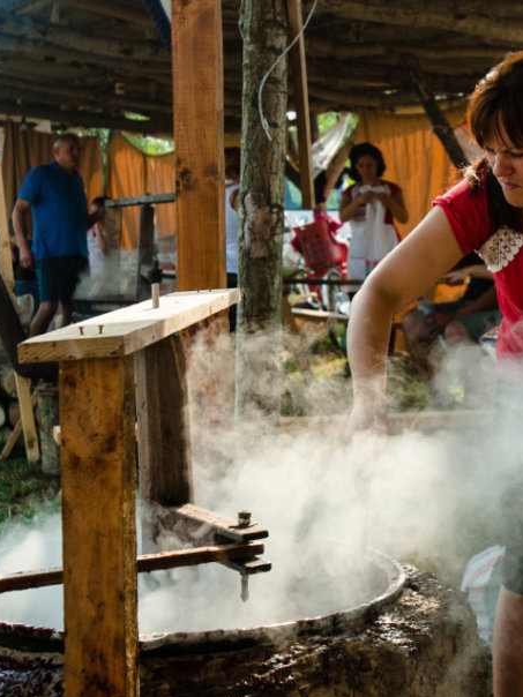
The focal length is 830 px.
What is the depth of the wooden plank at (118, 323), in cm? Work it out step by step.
Opposite edges: (22, 362), (241, 291)
Real span ≈ 35.7 cm
Span in the image = √((241 - 22)² + (362 - 291)²) = 230 px
Depth = focal length × real span / span in the image = 830 × 35.7 / 230 = 128.8 cm
